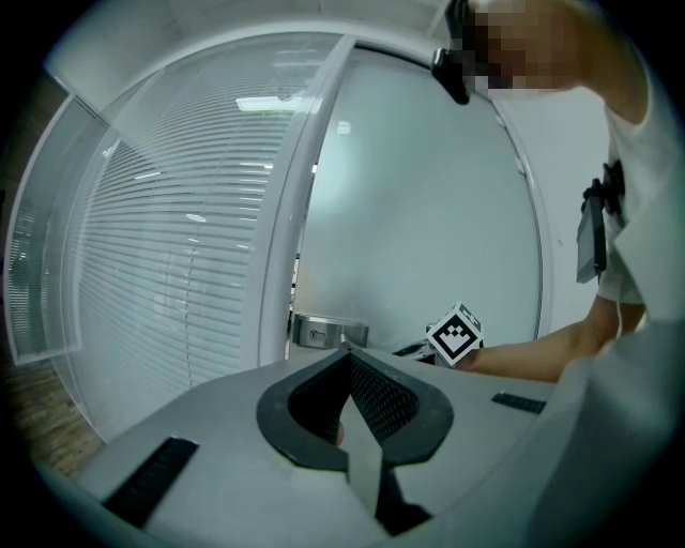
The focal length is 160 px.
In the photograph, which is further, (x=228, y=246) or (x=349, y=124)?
(x=349, y=124)

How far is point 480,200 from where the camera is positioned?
0.363 m

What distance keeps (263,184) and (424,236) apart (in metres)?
0.350

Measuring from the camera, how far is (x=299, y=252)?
309 mm

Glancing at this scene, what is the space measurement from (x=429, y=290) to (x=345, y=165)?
33.6 cm

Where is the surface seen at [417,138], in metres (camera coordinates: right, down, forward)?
(0.209, -0.374, 0.350)

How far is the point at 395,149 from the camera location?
1.113 ft

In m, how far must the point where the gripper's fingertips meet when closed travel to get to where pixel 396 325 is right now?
0.240

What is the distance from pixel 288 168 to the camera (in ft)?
0.880

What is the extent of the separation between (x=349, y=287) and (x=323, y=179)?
235 millimetres

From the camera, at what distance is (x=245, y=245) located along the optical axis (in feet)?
0.861

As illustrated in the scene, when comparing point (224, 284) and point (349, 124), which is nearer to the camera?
point (224, 284)

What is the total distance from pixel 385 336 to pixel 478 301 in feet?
0.899

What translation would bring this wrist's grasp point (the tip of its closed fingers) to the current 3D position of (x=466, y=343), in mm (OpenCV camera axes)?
(181, 55, 91)

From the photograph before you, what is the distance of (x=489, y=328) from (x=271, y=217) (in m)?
0.599

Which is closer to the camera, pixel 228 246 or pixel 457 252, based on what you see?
pixel 228 246

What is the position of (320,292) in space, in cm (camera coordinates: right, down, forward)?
(-4.3, 3.9, 30.6)

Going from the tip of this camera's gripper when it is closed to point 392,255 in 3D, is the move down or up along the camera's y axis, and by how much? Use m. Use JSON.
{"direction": "up", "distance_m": 0.089}

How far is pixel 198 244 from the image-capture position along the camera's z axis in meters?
0.254

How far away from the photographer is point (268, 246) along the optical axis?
259mm

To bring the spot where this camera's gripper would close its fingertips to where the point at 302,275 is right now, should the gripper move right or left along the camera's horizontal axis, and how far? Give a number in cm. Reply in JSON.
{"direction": "left", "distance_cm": 8.6}

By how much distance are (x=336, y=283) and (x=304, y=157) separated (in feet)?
0.852

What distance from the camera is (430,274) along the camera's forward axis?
332mm

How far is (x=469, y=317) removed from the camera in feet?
0.719

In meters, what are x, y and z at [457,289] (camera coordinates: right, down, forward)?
(0.275, 0.041, 0.339)
